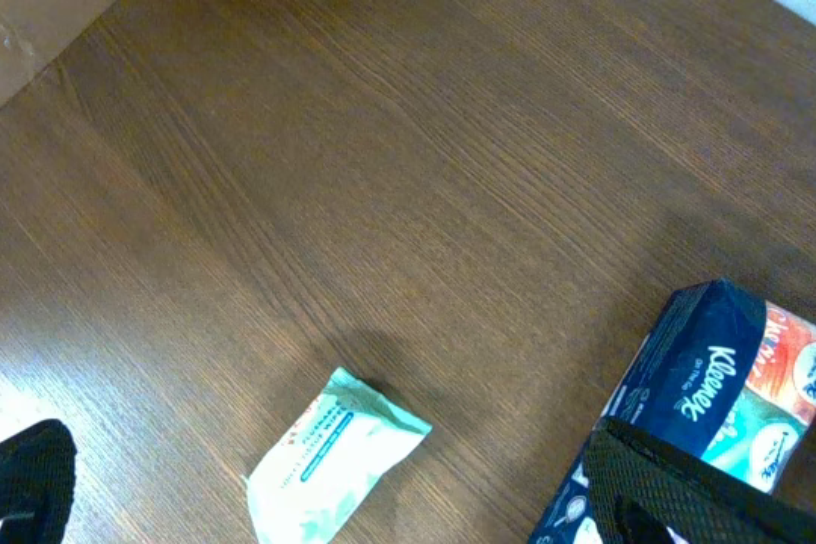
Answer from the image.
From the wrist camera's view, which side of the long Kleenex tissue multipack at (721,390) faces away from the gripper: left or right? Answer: right
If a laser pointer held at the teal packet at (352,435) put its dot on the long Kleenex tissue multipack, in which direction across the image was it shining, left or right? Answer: right
